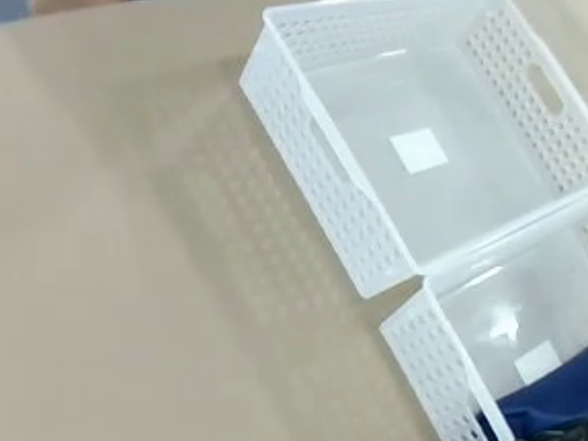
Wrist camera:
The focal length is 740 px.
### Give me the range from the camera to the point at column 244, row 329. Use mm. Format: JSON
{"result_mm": 473}

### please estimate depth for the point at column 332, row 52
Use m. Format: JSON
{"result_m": 0.598}

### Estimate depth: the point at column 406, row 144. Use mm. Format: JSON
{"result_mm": 618}

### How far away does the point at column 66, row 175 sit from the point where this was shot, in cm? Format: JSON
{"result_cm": 46.6}

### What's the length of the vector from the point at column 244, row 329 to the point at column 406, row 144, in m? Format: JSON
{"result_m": 0.233}

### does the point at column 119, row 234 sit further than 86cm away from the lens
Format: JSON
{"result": false}

